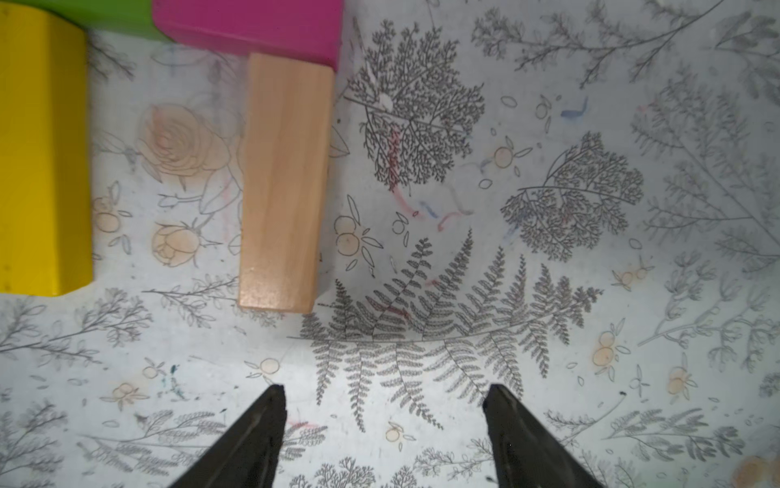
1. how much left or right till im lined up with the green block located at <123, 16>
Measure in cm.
8.6 centimetres to the left
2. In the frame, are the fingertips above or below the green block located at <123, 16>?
below
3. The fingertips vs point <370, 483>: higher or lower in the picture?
higher
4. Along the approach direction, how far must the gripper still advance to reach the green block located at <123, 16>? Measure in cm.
4.6 centimetres
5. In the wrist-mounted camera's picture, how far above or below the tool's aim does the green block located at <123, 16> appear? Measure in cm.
11.0 centimetres up
